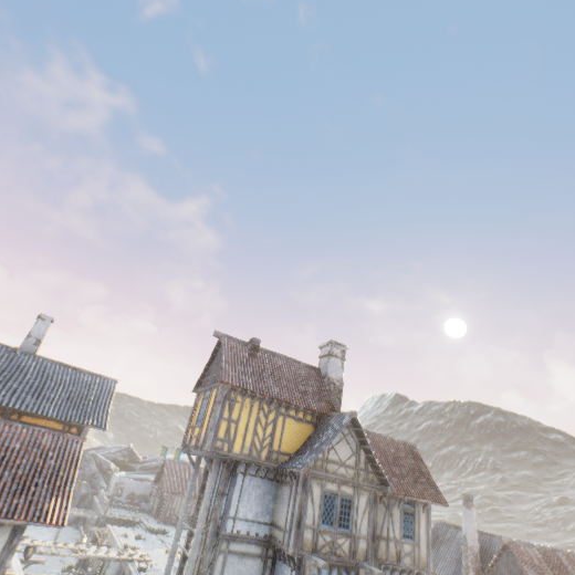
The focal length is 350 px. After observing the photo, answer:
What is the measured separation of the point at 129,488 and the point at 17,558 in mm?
27527

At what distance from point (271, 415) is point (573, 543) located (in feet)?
232

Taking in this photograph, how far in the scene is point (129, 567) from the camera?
22303 millimetres

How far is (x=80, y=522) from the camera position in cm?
4487

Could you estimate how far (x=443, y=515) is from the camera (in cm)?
7041

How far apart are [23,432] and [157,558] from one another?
16.9 metres

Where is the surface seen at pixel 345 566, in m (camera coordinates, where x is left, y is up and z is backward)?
(-2.48, -12.14, -15.71)

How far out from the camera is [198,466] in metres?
18.9

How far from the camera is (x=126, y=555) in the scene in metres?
23.8

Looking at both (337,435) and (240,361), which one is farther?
(240,361)

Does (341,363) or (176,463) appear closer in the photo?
(341,363)

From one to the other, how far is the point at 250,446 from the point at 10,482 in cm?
960

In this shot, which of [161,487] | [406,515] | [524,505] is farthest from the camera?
[524,505]

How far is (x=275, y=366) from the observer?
20631mm

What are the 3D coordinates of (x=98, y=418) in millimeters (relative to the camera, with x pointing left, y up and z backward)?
(10924, -7703, -20489)

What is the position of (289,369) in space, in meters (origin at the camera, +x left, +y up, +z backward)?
(-0.07, -4.99, -21.06)

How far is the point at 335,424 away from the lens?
17.9m

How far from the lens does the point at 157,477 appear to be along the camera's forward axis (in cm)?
4470

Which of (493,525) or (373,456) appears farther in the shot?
(493,525)

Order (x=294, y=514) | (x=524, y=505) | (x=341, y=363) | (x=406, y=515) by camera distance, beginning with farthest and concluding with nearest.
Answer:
(x=524, y=505) → (x=341, y=363) → (x=406, y=515) → (x=294, y=514)

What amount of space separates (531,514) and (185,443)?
272ft

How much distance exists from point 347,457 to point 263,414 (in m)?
4.53

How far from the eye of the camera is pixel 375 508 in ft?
56.1
